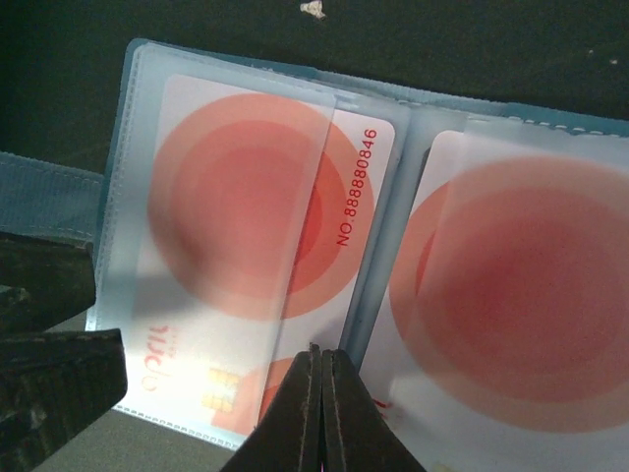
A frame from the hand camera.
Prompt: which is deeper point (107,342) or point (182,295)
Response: Point (182,295)

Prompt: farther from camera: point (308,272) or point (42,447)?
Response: Point (308,272)

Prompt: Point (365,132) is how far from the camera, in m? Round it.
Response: 0.08 m

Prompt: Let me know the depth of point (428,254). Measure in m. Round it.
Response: 0.08 m

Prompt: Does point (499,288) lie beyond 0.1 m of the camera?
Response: No

